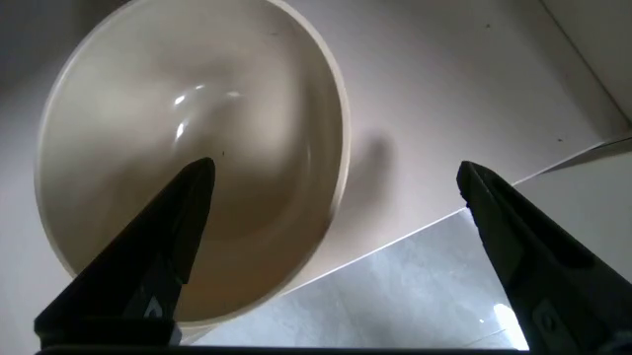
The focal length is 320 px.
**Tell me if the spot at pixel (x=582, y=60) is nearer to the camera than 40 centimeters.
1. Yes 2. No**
1

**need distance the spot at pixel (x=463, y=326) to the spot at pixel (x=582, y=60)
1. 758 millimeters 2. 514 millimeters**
2

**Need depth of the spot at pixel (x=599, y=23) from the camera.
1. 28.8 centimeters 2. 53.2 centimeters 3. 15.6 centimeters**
3

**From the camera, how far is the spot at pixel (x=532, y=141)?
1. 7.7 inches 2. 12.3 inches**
1

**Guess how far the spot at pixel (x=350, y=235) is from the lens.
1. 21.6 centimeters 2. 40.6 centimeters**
1

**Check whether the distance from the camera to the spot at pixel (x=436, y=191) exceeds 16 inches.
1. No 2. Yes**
1

